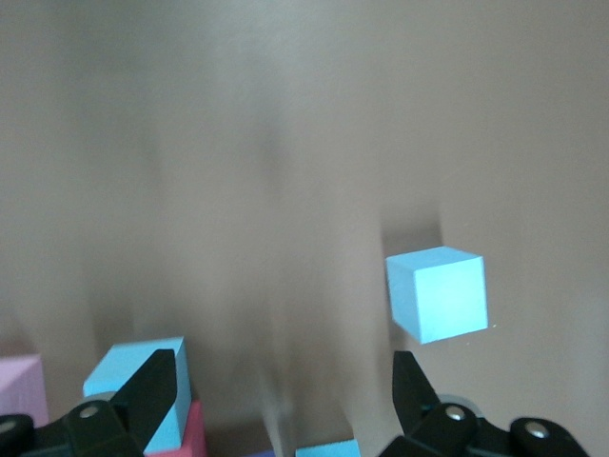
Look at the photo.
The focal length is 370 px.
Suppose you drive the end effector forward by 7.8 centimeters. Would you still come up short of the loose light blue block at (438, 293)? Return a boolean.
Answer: true
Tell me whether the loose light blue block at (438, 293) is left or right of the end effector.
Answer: right
